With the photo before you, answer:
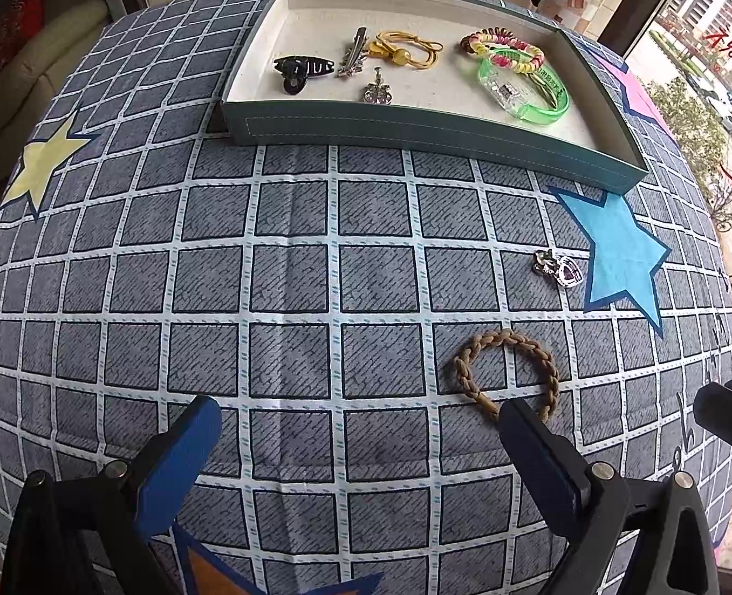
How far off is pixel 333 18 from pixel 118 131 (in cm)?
21.3

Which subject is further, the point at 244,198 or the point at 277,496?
the point at 244,198

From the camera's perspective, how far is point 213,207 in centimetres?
16.2

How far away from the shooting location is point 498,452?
5.58 inches

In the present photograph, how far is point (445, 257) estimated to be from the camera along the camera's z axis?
16.7cm

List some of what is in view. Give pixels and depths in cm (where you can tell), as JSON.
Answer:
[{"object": "heart pendant", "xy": [561, 269], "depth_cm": 16.8}, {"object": "brown braided ring", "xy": [504, 374]}, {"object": "green bangle", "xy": [527, 94]}, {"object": "beaded bracelet", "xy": [504, 47]}, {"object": "black clip", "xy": [298, 69], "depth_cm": 18.0}, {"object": "yellow tie", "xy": [406, 50]}]

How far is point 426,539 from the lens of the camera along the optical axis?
0.416 ft

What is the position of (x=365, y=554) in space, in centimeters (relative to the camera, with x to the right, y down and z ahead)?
(0.0, 12.0, 12.3)

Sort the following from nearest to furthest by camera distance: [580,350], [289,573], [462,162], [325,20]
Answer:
[289,573] → [580,350] → [462,162] → [325,20]

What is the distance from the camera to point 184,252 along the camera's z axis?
0.511ft

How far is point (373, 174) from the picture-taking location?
17.8cm

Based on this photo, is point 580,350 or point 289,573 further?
point 580,350

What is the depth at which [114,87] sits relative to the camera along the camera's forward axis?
193 millimetres

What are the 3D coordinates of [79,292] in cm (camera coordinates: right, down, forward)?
(-16.9, -0.4, 14.3)

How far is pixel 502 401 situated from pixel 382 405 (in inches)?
2.39

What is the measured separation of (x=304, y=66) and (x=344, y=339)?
17.9cm

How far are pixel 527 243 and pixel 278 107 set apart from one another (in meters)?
0.16

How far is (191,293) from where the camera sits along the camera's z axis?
150 mm
